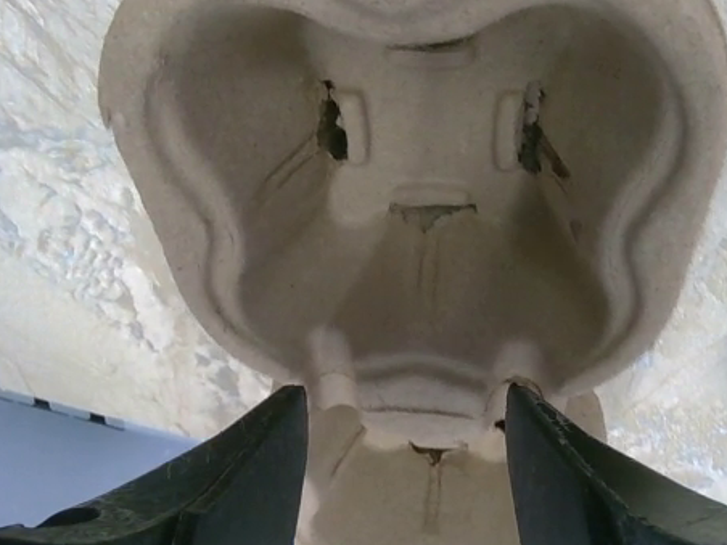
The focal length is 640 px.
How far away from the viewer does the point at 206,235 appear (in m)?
0.13

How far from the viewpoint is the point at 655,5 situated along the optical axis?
0.09 metres

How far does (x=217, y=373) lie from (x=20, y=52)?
13.9cm

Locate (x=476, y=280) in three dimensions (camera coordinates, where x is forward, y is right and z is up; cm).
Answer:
(15.5, 2.8, -0.2)

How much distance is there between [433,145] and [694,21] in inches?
2.89

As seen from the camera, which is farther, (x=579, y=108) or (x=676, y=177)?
(x=579, y=108)

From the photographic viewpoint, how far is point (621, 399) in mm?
239

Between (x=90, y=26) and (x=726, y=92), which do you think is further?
(x=90, y=26)

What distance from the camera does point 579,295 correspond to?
0.448 feet

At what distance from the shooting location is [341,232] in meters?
0.17

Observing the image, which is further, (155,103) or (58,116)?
(58,116)

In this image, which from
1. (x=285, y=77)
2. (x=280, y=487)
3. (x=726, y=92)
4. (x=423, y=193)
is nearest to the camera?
(x=726, y=92)

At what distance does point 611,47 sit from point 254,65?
0.07 m

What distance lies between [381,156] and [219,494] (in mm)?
99

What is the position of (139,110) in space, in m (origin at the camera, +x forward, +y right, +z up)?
(0.111, -0.038, 0.027)

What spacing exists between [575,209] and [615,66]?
0.03 meters

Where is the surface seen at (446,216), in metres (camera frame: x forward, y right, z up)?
(0.164, 0.021, 0.014)

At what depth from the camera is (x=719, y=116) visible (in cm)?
9.5

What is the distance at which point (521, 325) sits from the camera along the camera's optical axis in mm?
148

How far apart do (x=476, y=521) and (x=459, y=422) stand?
0.281ft

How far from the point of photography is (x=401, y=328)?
0.491 feet

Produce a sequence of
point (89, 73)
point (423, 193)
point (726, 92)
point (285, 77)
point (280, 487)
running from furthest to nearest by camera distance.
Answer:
point (89, 73)
point (423, 193)
point (285, 77)
point (280, 487)
point (726, 92)

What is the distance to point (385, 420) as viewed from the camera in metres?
0.16
